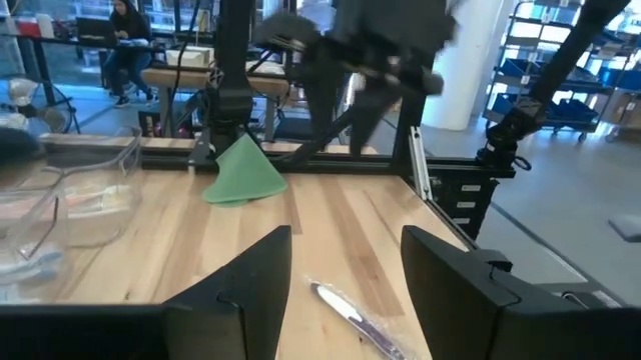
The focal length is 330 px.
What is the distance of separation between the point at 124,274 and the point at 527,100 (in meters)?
0.765

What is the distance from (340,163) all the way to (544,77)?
43.9cm

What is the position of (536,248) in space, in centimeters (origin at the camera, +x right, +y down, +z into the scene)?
(140.0, 43.0, 210.5)

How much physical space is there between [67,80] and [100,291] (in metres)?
4.236

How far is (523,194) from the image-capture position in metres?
2.880

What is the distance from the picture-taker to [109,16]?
3.218 m

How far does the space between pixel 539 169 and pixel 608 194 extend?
0.647m

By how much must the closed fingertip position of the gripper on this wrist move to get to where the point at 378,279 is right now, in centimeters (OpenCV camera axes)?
(5.5, 9.5, 27.1)

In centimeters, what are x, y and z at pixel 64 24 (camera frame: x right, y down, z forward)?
(-255.4, -157.1, 317.5)

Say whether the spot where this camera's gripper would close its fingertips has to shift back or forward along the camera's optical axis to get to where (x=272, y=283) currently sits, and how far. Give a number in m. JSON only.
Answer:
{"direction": "back", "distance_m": 0.033}

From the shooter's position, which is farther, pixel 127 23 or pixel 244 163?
pixel 127 23

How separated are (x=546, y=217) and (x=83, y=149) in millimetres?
2930

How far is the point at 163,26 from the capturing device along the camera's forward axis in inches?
131.23

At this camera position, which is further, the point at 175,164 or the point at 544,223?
the point at 544,223

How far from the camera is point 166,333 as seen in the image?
0.112 feet

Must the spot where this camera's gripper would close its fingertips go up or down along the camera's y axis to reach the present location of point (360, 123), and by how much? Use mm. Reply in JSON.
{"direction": "up", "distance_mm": 76}

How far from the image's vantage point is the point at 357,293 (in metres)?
0.356

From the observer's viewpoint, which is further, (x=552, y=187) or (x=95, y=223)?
(x=552, y=187)

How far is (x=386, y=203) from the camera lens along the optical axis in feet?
1.850

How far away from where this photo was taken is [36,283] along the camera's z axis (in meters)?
0.321

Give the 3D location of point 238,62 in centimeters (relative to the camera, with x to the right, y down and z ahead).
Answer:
(-13.8, -19.9, 53.2)

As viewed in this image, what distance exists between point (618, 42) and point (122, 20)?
19.561 feet

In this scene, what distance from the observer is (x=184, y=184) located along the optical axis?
1.819ft

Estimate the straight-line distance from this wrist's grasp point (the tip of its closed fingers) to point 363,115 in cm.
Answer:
21.8

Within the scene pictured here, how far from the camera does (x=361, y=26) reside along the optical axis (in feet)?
0.852

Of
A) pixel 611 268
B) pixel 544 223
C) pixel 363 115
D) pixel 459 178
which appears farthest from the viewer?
pixel 544 223

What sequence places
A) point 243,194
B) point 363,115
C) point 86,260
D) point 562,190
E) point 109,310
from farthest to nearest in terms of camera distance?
1. point 562,190
2. point 243,194
3. point 86,260
4. point 363,115
5. point 109,310
